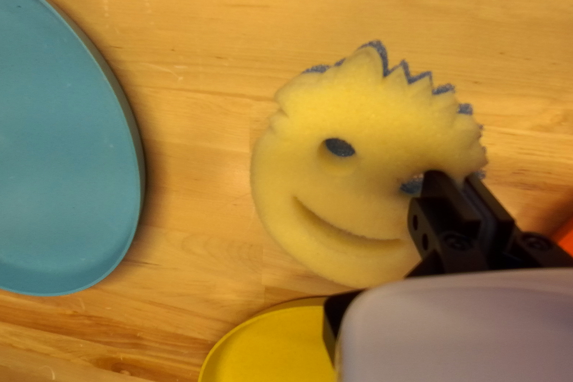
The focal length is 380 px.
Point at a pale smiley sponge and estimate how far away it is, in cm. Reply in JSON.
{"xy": [368, 127], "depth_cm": 14.2}
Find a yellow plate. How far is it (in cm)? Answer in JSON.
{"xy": [272, 350], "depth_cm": 31.2}
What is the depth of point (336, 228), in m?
0.177
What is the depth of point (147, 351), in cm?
34.9
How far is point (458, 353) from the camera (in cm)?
6.4
